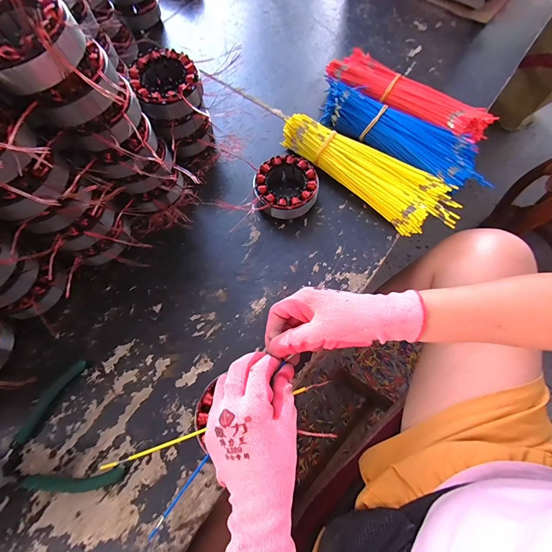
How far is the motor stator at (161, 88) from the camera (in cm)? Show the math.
Edges: (130, 83), (202, 83)
True size ≈ 9.3 cm
Apparent size = 202 − 130 = 72 px
Focal length ≈ 300 px
Distance = focal length × true size ÷ apparent size = 300 × 9.3 ÷ 72 = 38.8 cm
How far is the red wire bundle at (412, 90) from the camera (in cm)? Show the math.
Edges: (330, 61), (484, 136)
True size ≈ 27.8 cm
Apparent size = √((484 − 330)² + (136 − 61)²) = 171 px
Distance = focal length × true size ÷ apparent size = 300 × 27.8 ÷ 171 = 48.8 cm
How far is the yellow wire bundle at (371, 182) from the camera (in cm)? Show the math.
Edges: (283, 138), (456, 224)
True size ≈ 28.0 cm
Apparent size = √((456 − 283)² + (224 − 138)²) = 193 px
Distance = focal length × true size ÷ apparent size = 300 × 28.0 ÷ 193 = 43.5 cm
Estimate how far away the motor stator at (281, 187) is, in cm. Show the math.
Edges: (252, 185), (318, 185)
True size ≈ 9.4 cm
Apparent size = 318 − 252 = 66 px
Distance = focal length × true size ÷ apparent size = 300 × 9.4 ÷ 66 = 42.7 cm
